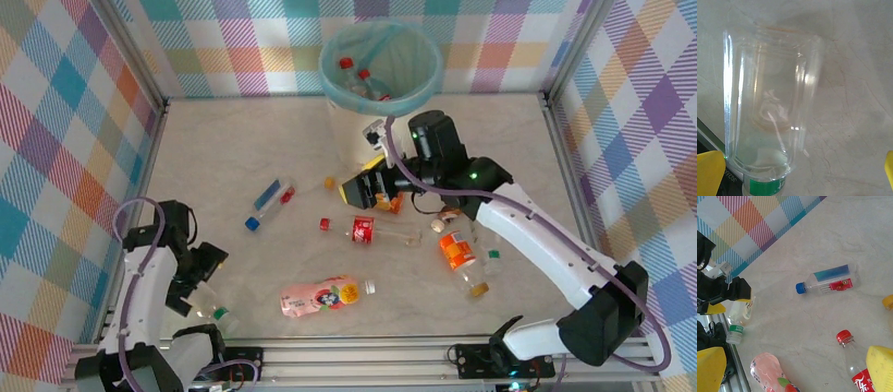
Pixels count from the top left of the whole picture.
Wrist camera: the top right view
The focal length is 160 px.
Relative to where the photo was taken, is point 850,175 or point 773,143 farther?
point 850,175

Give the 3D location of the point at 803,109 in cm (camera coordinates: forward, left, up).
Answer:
(15.7, -0.8, -1.1)

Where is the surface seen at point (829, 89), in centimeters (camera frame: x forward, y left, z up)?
(14.9, -3.2, 0.8)

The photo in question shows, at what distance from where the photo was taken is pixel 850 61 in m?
0.14

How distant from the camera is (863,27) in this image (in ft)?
0.42

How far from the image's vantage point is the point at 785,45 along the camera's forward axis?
133mm

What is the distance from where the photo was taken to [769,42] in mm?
132

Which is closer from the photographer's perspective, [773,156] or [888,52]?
[888,52]

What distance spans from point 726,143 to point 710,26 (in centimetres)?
11.3

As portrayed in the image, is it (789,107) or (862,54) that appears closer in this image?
(862,54)

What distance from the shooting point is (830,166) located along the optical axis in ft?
0.62

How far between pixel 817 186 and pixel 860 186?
5.7cm

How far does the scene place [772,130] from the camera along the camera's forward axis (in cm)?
16.1

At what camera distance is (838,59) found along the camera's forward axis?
0.452ft

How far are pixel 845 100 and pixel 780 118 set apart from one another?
0.218ft

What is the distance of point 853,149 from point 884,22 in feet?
0.43

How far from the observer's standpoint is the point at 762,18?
125mm

